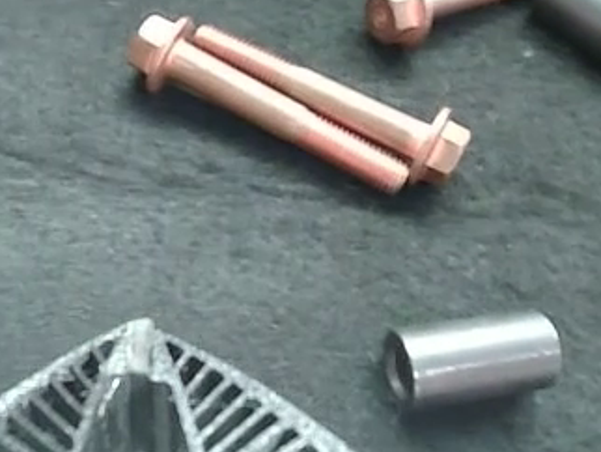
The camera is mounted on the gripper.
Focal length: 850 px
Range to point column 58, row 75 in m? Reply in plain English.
Approximately 0.211 meters.

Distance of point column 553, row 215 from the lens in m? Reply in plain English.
Maybe 0.228 meters.

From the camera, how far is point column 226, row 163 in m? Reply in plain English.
0.211 meters, roughly.

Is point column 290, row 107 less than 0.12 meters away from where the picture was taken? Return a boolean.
False

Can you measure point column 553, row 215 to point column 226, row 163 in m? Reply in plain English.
Roughly 0.086 meters.

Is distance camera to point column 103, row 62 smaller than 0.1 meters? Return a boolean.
False

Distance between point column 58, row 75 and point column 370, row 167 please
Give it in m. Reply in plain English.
About 0.082 meters, straight-line.

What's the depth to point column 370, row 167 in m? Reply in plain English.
The depth is 0.212 meters.

